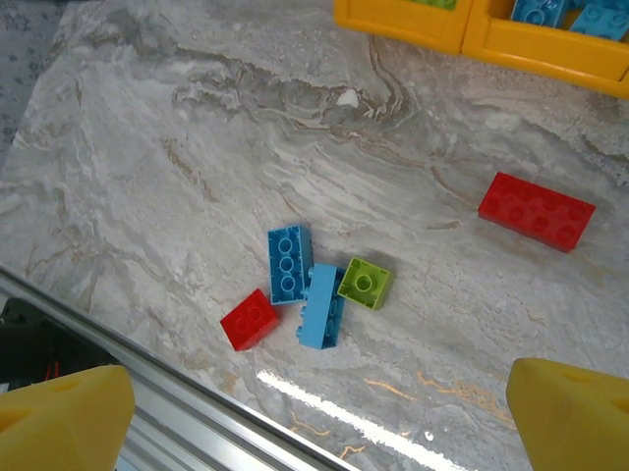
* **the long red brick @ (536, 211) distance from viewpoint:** 25.6 cm
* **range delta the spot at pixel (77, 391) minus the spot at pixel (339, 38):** -29.4 cm
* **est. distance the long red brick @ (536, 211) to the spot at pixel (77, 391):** 27.0 cm
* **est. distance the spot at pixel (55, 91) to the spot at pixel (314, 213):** 47.5 cm
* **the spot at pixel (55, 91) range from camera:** 55.6 cm
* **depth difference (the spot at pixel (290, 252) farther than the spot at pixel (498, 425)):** 6.6 cm
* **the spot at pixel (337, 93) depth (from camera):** 35.8 cm
